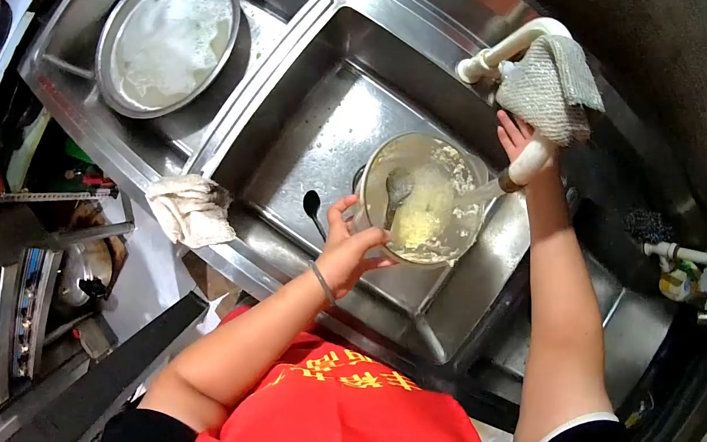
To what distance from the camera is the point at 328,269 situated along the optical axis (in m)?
0.386

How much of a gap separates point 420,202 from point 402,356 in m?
0.264

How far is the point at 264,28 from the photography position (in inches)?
28.52

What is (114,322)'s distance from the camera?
51.95 inches

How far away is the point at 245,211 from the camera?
2.486ft

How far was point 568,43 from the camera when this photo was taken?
0.204 m

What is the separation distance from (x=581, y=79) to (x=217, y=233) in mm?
504

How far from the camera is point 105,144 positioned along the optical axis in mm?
523

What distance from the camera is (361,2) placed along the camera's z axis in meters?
0.495

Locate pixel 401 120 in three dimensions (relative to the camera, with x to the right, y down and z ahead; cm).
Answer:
(10.9, -22.9, 77.5)

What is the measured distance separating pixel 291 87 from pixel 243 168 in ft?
0.658

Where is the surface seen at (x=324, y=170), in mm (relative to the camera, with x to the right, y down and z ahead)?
(-65, -111, 768)

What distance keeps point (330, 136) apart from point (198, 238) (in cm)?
37.9

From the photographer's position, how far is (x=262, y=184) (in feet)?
2.471

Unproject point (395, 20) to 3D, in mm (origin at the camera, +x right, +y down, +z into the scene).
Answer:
(64, -327, 505)

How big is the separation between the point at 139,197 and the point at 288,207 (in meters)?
0.336

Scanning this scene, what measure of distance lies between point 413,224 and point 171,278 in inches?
45.85

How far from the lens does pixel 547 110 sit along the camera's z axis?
0.222 metres
